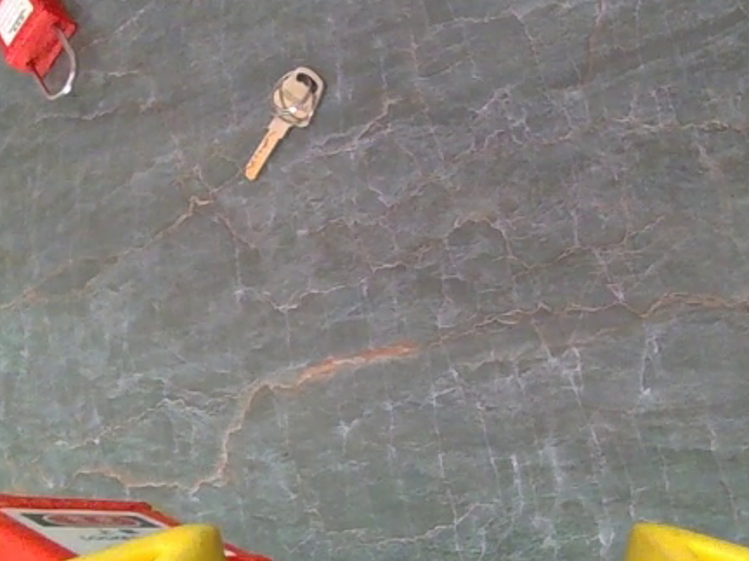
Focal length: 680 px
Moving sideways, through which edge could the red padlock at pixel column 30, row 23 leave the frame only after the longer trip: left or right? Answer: right
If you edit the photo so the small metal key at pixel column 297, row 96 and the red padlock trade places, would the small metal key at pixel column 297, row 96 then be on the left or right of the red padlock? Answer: left
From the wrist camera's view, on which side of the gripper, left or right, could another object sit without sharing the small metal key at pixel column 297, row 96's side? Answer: right
